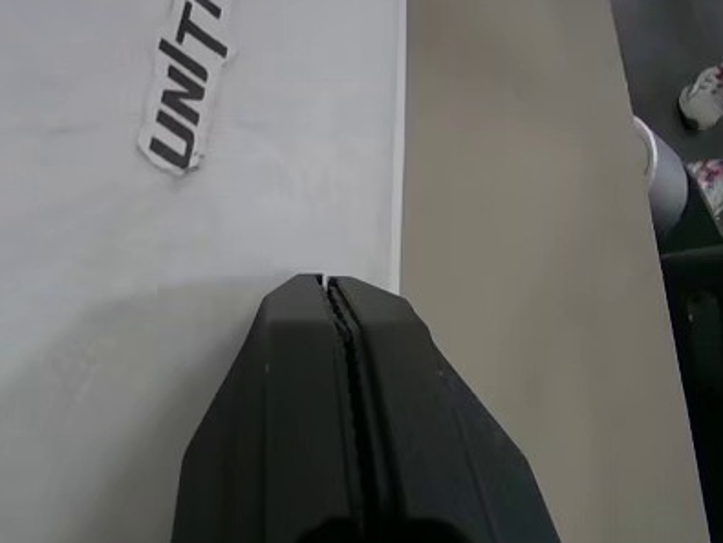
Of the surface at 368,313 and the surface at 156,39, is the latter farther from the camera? yep
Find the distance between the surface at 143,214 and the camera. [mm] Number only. 96
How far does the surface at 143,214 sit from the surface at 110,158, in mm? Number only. 9
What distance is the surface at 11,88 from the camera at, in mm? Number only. 91
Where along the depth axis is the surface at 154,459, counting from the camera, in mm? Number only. 85
